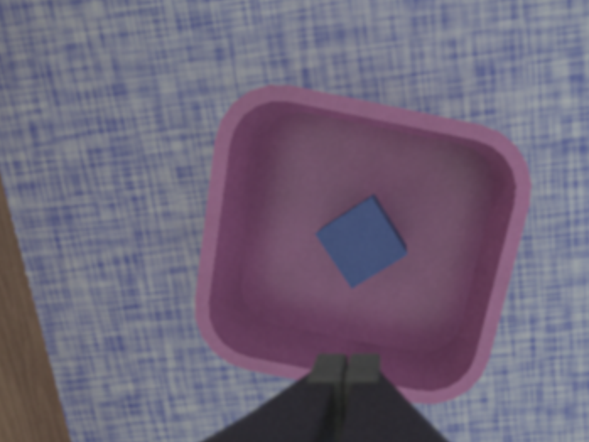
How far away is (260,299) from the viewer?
33.2cm

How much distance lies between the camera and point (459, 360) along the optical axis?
0.900 feet

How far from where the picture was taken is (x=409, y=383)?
0.877ft

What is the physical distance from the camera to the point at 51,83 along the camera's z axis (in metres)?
0.344

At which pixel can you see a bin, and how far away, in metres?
(319, 176), 0.315 metres

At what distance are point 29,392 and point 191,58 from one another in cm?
34.7

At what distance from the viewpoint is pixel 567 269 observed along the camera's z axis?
29.3 centimetres

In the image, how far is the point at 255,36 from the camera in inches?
12.45

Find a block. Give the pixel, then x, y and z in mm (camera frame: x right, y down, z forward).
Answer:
(362,242), at (38, 12, 277)

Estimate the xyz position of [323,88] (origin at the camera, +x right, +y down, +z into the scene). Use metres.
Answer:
(0.019, -0.079, 0.312)

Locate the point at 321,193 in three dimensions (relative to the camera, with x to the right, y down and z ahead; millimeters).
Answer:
(18, -17, 316)

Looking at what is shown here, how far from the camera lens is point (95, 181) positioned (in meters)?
0.346

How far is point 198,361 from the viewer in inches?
13.72

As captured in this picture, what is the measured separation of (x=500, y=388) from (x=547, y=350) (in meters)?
0.041
